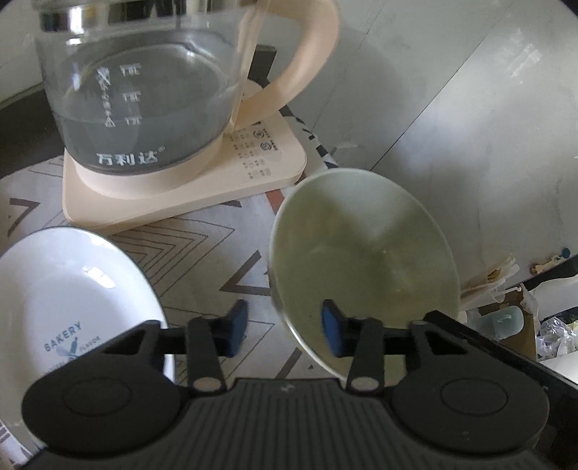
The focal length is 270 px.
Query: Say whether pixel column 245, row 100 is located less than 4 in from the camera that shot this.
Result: no
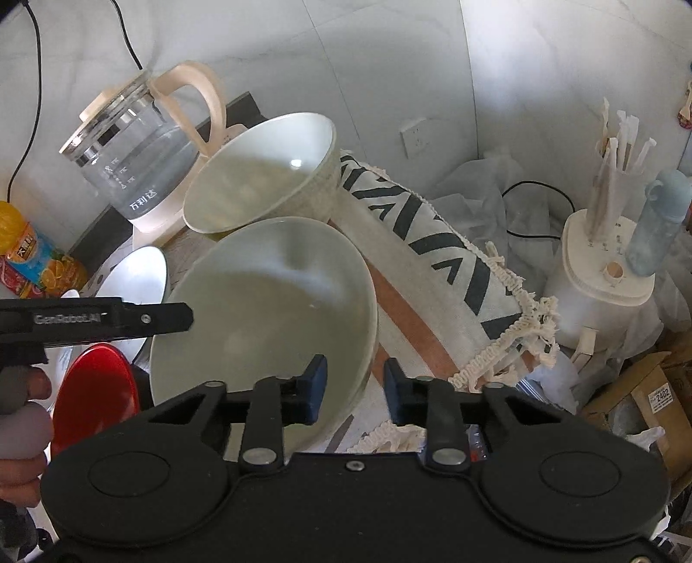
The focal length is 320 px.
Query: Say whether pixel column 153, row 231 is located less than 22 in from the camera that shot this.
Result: yes
